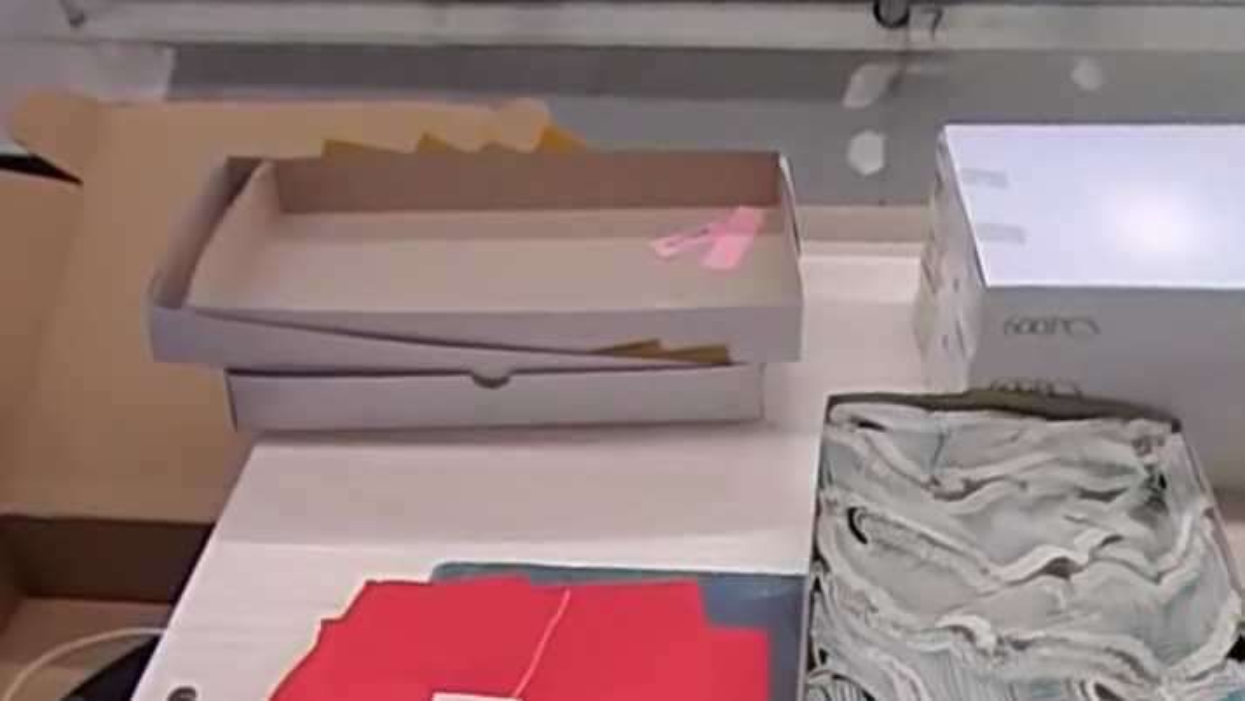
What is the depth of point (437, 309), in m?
0.67
